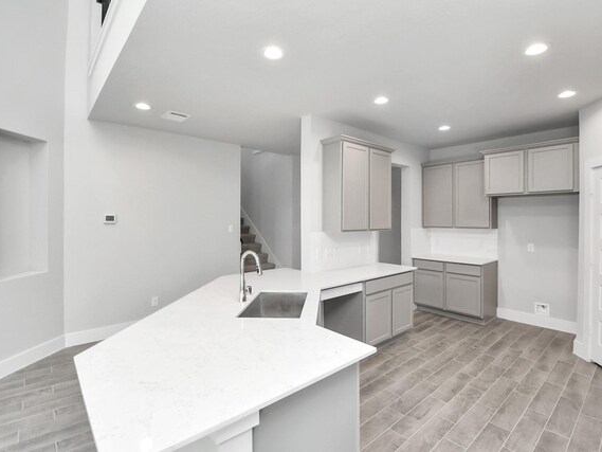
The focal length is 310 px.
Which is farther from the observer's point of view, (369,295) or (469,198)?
(469,198)

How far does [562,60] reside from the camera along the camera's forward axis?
88.5 inches

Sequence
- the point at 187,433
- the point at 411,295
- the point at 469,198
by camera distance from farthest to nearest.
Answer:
1. the point at 469,198
2. the point at 411,295
3. the point at 187,433

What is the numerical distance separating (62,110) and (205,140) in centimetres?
161

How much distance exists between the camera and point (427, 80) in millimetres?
2607

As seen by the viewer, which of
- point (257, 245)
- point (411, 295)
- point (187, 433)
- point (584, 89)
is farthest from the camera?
point (257, 245)

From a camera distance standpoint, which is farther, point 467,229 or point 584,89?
point 467,229

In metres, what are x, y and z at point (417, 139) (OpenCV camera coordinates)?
(1.75, -1.30, 4.58)

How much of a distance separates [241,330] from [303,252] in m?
1.92

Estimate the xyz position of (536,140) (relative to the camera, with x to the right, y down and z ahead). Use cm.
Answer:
(325, -118, 411)

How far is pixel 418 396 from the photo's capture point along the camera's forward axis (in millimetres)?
2528

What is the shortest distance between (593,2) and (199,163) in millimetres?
4207

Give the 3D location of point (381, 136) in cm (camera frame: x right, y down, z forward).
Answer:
(115, -128, 436)

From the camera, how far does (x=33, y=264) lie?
11.5 feet

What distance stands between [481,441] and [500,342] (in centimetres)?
201

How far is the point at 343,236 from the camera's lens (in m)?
3.88

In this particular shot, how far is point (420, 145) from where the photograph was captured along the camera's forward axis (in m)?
5.03

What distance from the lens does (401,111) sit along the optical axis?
3.37m

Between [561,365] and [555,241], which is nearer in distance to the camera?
[561,365]

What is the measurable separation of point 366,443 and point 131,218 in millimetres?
3581

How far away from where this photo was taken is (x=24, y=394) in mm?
2706

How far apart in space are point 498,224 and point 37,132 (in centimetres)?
588

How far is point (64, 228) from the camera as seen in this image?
3638 millimetres
